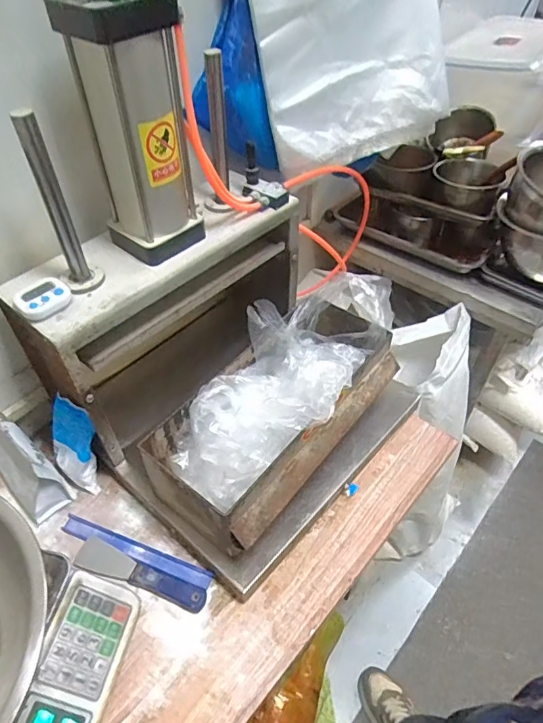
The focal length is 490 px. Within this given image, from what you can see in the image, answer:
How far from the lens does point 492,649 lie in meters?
1.36

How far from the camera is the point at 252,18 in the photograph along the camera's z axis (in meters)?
0.80

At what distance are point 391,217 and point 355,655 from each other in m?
1.19

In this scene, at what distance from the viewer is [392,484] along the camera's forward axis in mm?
850

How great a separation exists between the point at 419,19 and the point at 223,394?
78.0cm

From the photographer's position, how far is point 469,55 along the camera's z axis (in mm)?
1361

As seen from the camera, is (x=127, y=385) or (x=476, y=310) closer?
(x=127, y=385)

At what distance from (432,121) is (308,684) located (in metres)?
1.20

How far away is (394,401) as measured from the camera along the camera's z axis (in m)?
0.94

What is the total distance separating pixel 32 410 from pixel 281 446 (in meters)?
0.51

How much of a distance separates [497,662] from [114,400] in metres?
1.26

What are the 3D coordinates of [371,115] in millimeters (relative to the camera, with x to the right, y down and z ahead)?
(198, -488, 991)

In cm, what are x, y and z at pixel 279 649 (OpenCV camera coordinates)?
(1.0, 40.0, 67.4)

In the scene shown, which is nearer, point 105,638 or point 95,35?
point 95,35

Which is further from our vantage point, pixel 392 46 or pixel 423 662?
pixel 423 662

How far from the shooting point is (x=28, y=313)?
63.6 cm

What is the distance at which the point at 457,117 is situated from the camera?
4.211 feet

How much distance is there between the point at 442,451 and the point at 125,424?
58.2 cm

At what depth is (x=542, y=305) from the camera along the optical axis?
1.10 metres

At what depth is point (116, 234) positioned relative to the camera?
765 mm

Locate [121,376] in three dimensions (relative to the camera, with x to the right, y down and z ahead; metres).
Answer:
(-0.286, 0.029, 0.921)

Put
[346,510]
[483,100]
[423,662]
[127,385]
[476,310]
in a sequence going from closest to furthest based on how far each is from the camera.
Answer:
[346,510], [127,385], [476,310], [423,662], [483,100]

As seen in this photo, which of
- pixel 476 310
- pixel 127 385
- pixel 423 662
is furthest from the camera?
pixel 423 662
